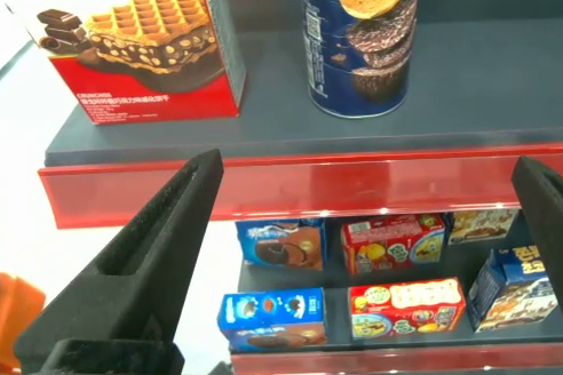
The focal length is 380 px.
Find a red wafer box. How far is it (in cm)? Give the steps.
Location: (397, 309)
Edge pixels: (350, 313), (464, 303)
Apparent span = sqrt((464 - 350)^2 + (313 - 303)^2) = 114 px
Physical span: about 14.4 cm
Depth = focal length * physical span / apparent span = 380 * 14.4 / 114 = 48.0 cm
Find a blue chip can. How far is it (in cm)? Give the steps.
Location: (358, 40)
Edge pixels: (306, 47), (411, 47)
Apparent span = 411 - 306 = 105 px
Physical span: about 5.9 cm
Depth = focal length * physical span / apparent span = 380 * 5.9 / 105 = 21.4 cm
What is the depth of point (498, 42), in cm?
27.7
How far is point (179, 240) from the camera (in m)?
0.095
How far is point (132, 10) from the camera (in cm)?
18.6
